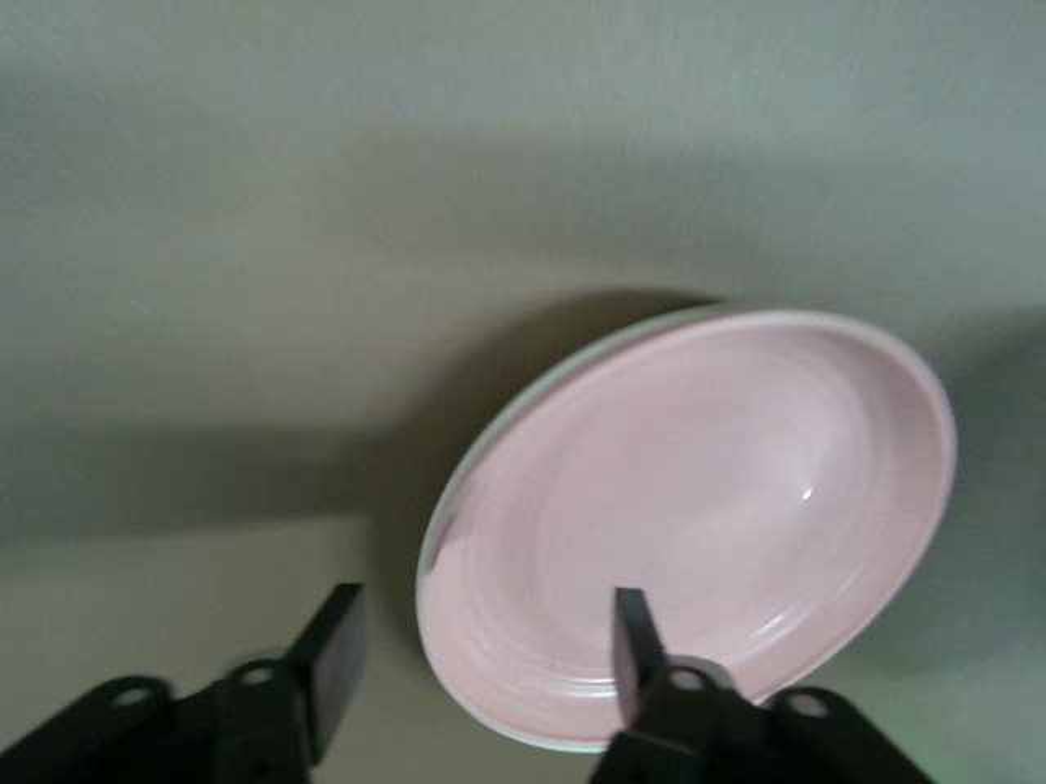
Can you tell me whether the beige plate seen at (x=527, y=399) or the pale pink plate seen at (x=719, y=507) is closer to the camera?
The beige plate.
